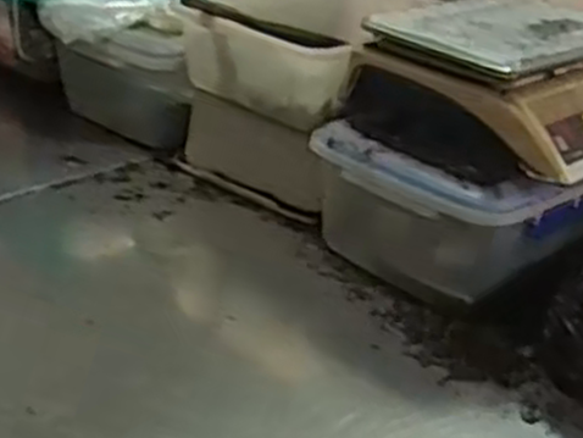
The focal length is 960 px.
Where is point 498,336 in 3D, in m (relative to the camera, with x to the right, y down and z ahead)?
(0.246, 0.139, 1.125)

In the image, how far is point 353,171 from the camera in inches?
45.55

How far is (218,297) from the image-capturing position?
62.06 inches

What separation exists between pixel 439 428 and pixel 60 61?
1.05m

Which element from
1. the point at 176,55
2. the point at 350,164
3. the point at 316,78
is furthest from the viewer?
the point at 176,55

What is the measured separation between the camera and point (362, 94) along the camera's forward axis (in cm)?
125.5

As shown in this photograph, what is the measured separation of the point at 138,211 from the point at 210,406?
1.585 ft

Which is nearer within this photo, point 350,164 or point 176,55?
point 350,164

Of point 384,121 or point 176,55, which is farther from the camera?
point 176,55

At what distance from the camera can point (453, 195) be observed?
109.7 centimetres

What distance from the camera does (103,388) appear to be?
97.9 centimetres

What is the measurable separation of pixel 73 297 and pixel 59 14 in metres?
0.58

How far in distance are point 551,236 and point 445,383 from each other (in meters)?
0.27

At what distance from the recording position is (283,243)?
4.706 feet

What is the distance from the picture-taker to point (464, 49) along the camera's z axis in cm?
114.5

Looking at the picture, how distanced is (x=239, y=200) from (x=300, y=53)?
26.6 centimetres

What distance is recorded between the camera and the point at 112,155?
1.62 m

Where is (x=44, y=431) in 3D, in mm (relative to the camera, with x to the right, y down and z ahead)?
(-234, 202, 914)

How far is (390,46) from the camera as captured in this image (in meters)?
1.22

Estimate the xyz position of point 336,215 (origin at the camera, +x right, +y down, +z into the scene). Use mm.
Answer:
(60, -4, 1279)

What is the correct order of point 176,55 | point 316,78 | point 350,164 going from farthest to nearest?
1. point 176,55
2. point 316,78
3. point 350,164

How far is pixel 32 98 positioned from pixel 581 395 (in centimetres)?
117.8

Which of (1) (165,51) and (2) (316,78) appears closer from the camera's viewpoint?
(2) (316,78)
